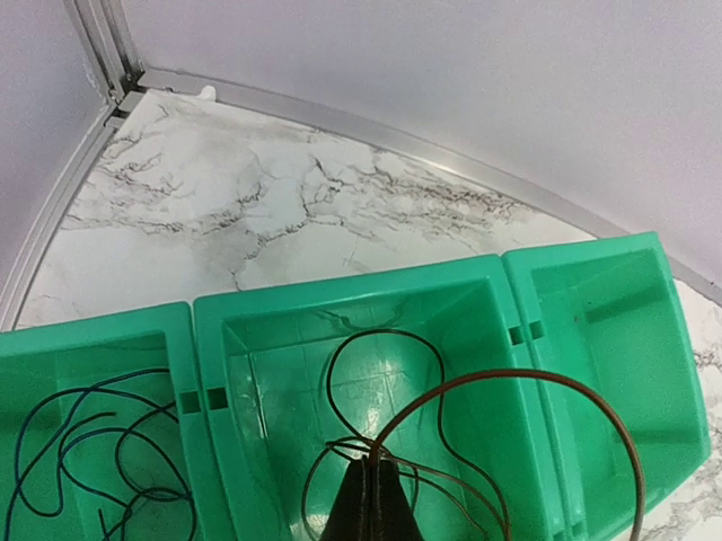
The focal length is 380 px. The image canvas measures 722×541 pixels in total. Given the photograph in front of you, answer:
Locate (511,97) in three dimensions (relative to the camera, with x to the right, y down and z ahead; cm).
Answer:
(9.4, -11.9, 21.9)

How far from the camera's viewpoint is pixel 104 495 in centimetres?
13.9

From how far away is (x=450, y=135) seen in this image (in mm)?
270

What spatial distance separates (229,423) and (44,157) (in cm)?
27.9

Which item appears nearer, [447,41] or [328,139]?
[447,41]

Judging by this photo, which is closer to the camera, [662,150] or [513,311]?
[513,311]

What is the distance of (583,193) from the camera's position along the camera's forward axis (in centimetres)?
27.6

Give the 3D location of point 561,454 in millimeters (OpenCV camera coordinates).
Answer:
(77, 70, 127)

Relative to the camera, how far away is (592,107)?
0.659ft

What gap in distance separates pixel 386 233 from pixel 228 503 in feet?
0.572

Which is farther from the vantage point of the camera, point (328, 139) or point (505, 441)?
point (328, 139)

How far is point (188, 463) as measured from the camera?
0.104 m

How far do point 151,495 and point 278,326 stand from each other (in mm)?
125

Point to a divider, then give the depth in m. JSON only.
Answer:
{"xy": [518, 339], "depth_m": 0.144}

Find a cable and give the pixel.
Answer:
[530,375]

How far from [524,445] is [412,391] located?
3.13 inches

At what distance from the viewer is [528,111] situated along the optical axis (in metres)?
0.223

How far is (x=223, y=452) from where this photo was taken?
0.352 feet

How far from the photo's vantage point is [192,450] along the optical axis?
106mm
